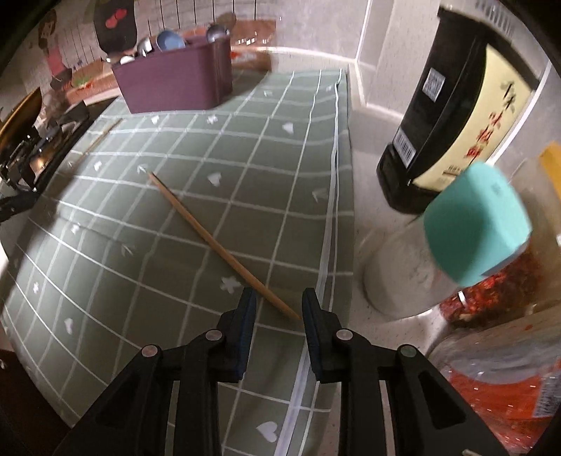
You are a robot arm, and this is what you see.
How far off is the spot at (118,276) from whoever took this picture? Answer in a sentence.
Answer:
Relative to the camera, the spot at (118,276) sits at a depth of 14.5 cm.
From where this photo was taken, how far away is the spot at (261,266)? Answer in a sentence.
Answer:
In this image, the depth of the spot at (261,266) is roughly 15.5 cm.
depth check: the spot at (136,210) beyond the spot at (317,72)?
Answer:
No.
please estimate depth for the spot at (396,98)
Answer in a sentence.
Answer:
The scene depth at the spot at (396,98) is 16.5 cm.
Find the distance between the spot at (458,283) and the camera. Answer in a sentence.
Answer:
The scene depth at the spot at (458,283) is 7.8 cm.
